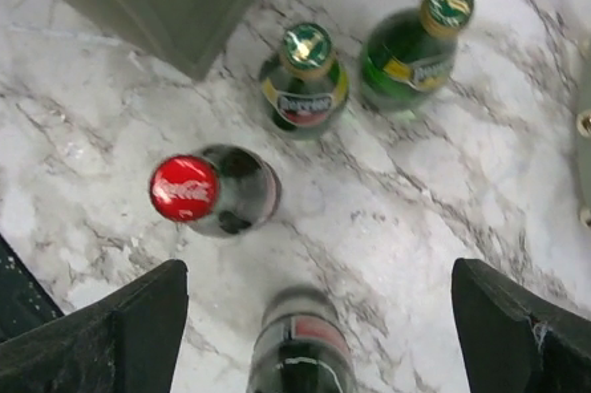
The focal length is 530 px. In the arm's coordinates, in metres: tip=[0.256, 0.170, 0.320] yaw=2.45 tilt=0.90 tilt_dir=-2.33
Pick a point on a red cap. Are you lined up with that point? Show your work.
Red cap: pixel (183, 185)
Going straight down, the gripper lands at: (301, 227)
Error right in the image ≈ -0.050 m
Error up in the image ≈ 0.026 m
Image right, in the arm's axes = (cos(yaw), sin(yaw)) = (cos(2.45), sin(2.45)) = (-0.770, 0.638)
Image up, in the arm's axes = (-sin(yaw), cos(yaw)) = (-0.638, -0.770)
Move = error right × image right + error up × image up = -0.050 × (-0.770, 0.638) + 0.026 × (-0.638, -0.770) = (0.022, -0.052) m
New position = tip + move = (0.256, 0.170) + (0.022, -0.052) = (0.278, 0.118) m
Length of the move = √(0.022² + (-0.052)²) = 0.056 m
Lined up (within 0.02 m)? 0.056 ≥ 0.02, so no
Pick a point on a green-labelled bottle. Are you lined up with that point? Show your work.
Green-labelled bottle: pixel (411, 49)
Going straight down, the gripper lands at: (301, 227)
Error right in the image ≈ 0.066 m
Error up in the image ≈ 0.115 m
Image right, in the arm's axes = (cos(yaw), sin(yaw)) = (cos(2.45), sin(2.45)) = (-0.770, 0.638)
Image up, in the arm's axes = (-sin(yaw), cos(yaw)) = (-0.638, -0.770)
Move = error right × image right + error up × image up = 0.066 × (-0.770, 0.638) + 0.115 × (-0.638, -0.770) = (-0.124, -0.046) m
New position = tip + move = (0.256, 0.170) + (-0.124, -0.046) = (0.132, 0.124) m
Length of the move = √((-0.124)² + (-0.046)²) = 0.132 m
Lined up (within 0.02 m)? 0.132 ≥ 0.02, so no
